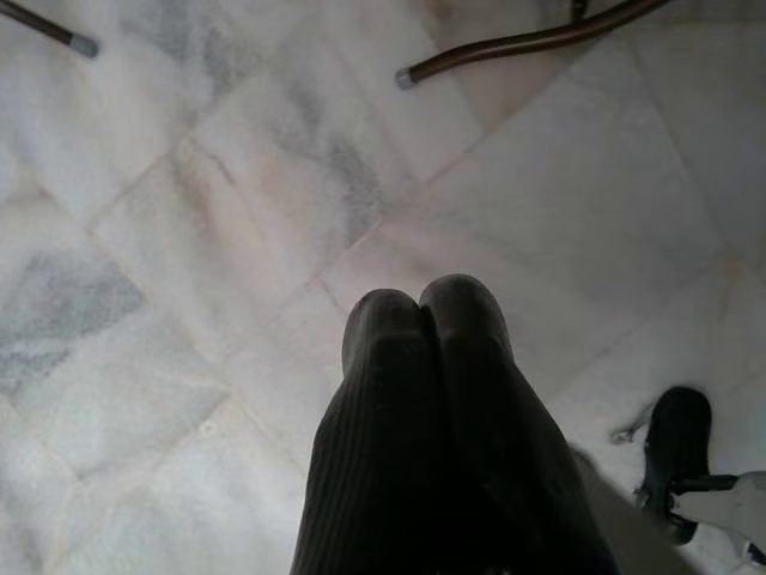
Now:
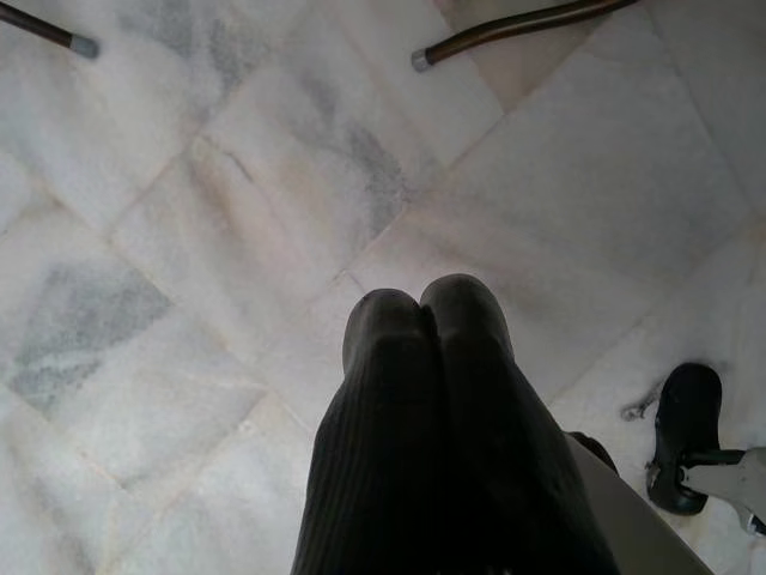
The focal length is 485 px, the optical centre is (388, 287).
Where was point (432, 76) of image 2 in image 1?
[416, 94]
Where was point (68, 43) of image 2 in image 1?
[69, 42]
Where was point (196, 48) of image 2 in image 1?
[191, 54]
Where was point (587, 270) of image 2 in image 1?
[557, 293]
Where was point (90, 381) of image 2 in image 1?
[58, 370]
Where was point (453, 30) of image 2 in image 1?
[438, 50]
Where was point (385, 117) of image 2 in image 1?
[368, 131]
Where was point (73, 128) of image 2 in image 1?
[67, 123]
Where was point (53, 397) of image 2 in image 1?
[20, 383]
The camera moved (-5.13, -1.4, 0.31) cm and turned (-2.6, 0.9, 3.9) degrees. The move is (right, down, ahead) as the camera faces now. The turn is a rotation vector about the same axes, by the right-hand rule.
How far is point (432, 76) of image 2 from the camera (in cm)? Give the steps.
Match in image 1: (416, 94)
Lens distortion: small
Without the rotation = (416, 94) rotated by (2.6, -0.9, -3.9) degrees = (395, 67)
Disparity in x = 395 - 432 = -37 px
Pixels from centre = 395 - 388 = 7 px
Depth = (focal length * move right - pixels from centre * move ahead) / disparity = (485 * (-5.13) - 7 * 0.31) / (-37) = (-2488.05 - 2.17) / (-37) = -2490.22 / (-37) = 67.3 cm
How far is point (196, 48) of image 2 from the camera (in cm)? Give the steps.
Match in image 1: (191, 54)
Lens distortion: small
Without the rotation = (191, 54) rotated by (2.6, -0.9, -3.9) degrees = (161, 39)
Disparity in x = 161 - 196 = -35 px
Pixels from centre = 161 - 388 = -227 px
Depth = (focal length * move right - pixels from centre * move ahead) / disparity = (485 * (-5.13) - (-227) * 0.31) / (-35) = (-2488.05 - (-70.37)) / (-35) = -2417.68 / (-35) = 69.1 cm
